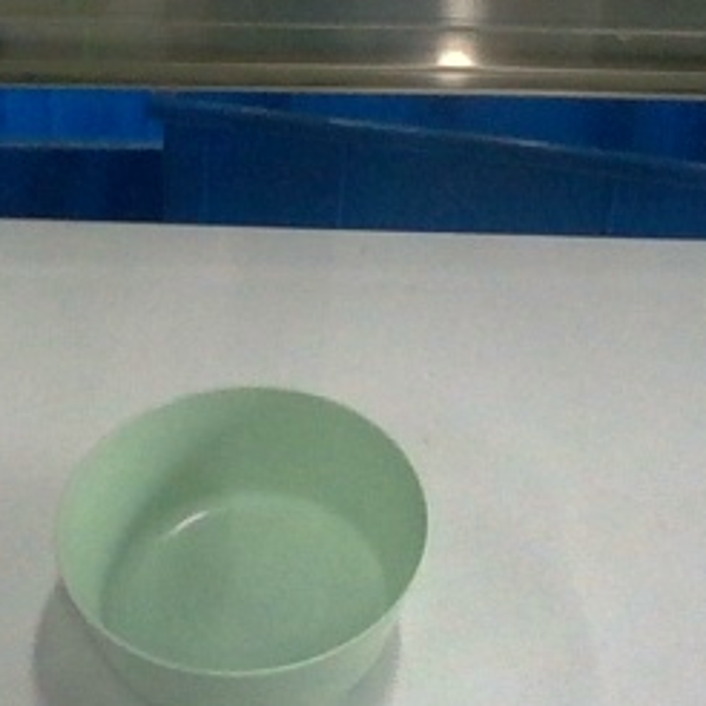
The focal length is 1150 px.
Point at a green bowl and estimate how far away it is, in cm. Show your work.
Position in the image: (245, 543)
Endpoints: (106, 654), (391, 441)
Apparent size = sqrt((391 - 106)^2 + (654 - 441)^2) = 356 px
Actual size ≈ 11.9 cm
Distance = focal length * actual size / apparent size = 1150 * 11.9 / 356 = 38.4 cm
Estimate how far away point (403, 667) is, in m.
0.372
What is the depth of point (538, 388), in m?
0.497
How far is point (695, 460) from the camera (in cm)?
46.1
